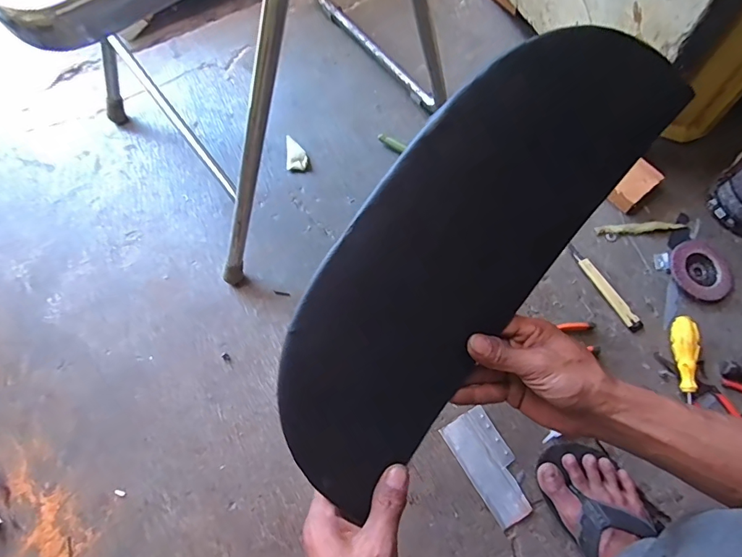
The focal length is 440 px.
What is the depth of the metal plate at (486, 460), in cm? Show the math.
Endpoints: (458, 416), (524, 519)
Real size ≈ 16.9 cm
Apparent size = √((524 - 458)² + (519 - 416)²) = 122 px
Distance from the camera = focal length × real size / apparent size = 440 × 16.9 / 122 = 61.0 cm
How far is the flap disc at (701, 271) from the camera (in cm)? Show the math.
Endpoints: (669, 272), (731, 272)
Real size ≈ 9.5 cm
Apparent size = 731 - 669 = 62 px
Distance from the camera = focal length × real size / apparent size = 440 × 9.5 / 62 = 67.4 cm
